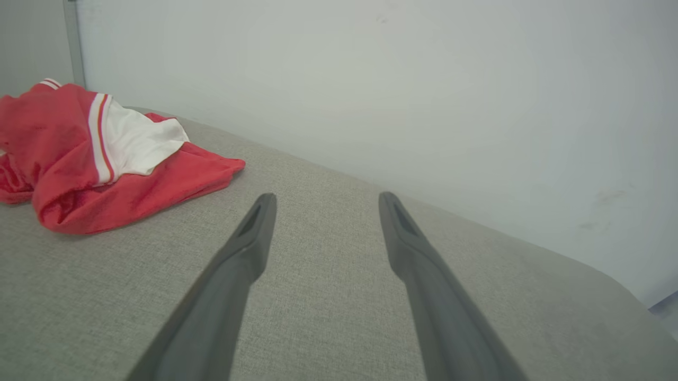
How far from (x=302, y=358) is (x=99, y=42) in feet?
2.656

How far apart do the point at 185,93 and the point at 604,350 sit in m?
0.899

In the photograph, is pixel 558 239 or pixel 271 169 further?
pixel 558 239

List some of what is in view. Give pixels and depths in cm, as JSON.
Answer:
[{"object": "garment", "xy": [105, 158], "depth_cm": 25.6}]

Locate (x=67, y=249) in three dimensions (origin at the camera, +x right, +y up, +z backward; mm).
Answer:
(-222, -56, -200)

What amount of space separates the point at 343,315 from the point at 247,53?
563mm

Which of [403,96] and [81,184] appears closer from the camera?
[81,184]

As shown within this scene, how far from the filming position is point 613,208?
2.195 feet

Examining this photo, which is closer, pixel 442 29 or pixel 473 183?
pixel 442 29

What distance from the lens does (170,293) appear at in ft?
0.662

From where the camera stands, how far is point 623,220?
2.250 feet

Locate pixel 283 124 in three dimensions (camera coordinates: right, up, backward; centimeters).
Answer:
(-13.5, 14.0, -63.8)

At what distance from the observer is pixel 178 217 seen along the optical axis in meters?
0.262

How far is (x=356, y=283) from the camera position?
26.8 centimetres

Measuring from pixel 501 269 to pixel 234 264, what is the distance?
1.404ft

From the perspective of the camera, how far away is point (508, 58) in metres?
0.527

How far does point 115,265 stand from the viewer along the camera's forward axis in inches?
8.02

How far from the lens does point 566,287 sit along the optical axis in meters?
0.408
